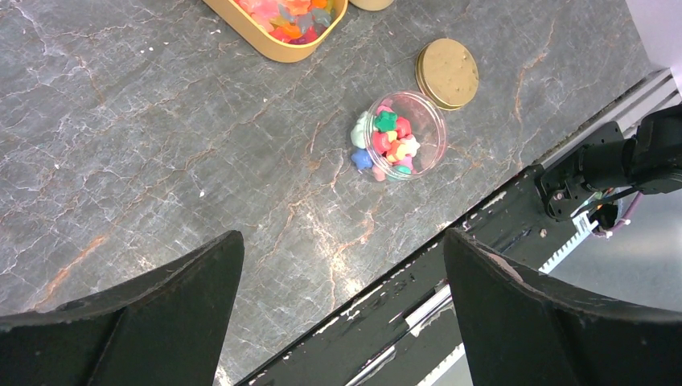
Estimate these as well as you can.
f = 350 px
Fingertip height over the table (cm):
18.9
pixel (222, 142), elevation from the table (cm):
0.0
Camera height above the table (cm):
32.9
